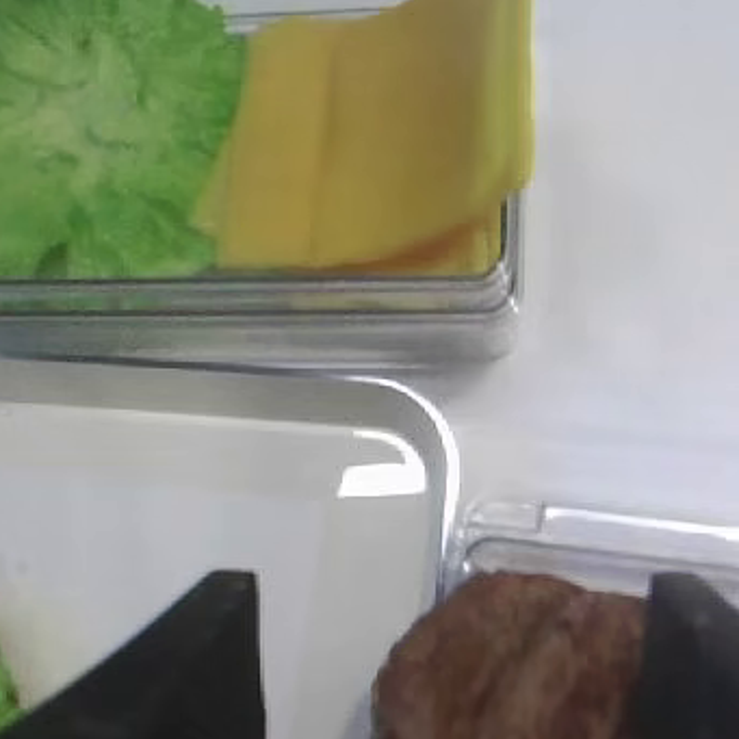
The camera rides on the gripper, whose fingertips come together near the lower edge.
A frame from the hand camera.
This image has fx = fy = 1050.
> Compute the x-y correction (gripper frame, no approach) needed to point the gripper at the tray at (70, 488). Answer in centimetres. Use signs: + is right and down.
[-12.4, 7.1]
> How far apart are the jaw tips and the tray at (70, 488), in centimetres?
26.1
